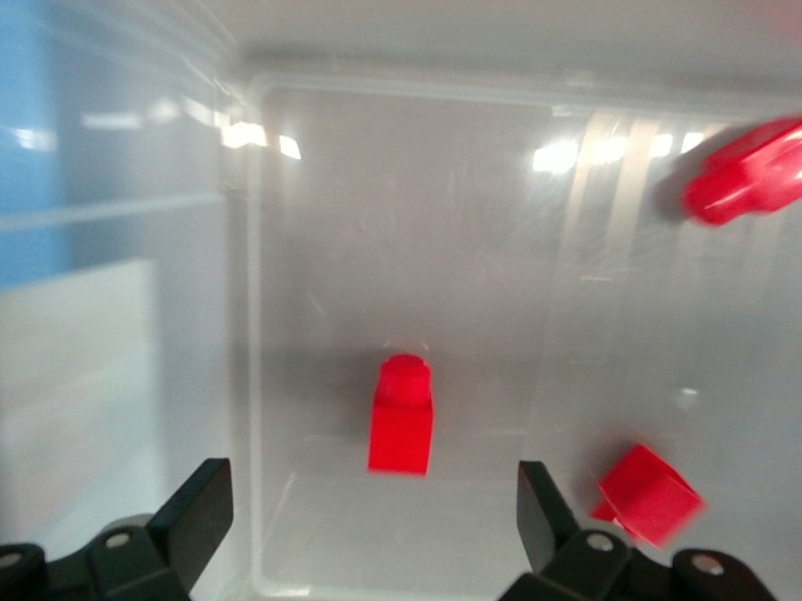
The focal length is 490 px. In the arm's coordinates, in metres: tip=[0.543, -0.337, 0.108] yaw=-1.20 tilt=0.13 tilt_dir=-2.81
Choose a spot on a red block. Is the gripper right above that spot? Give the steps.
Red block: at (402, 426)
Going straight down, the gripper lands at: (385, 393)
Error right in the image ≈ 0.009 m
Error up in the image ≈ -0.015 m
Image right, in the arm's axes = (cos(yaw), sin(yaw)) = (cos(-1.20), sin(-1.20)) = (0.362, -0.932)
Image up, in the arm's axes = (-sin(yaw), cos(yaw)) = (0.932, 0.362)
Move = error right × image right + error up × image up = 0.009 × (0.362, -0.932) + (-0.015) × (0.932, 0.362) = (-0.011, -0.014) m
Target = tip + move = (0.543, -0.337) + (-0.011, -0.014) = (0.532, -0.351) m
Distance to move = √((-0.011)² + (-0.014)²) = 0.018 m
Lined up (within 0.02 m)? 0.018 < 0.02, so yes
